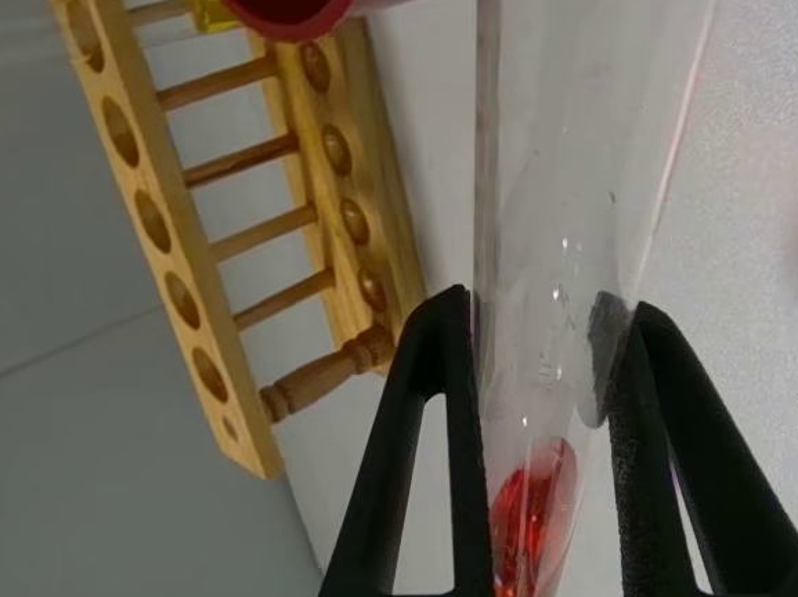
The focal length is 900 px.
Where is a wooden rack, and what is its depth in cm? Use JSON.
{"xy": [328, 145], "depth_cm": 33.8}
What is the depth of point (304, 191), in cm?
36.4
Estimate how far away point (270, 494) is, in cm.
61.9
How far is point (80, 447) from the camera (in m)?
0.523
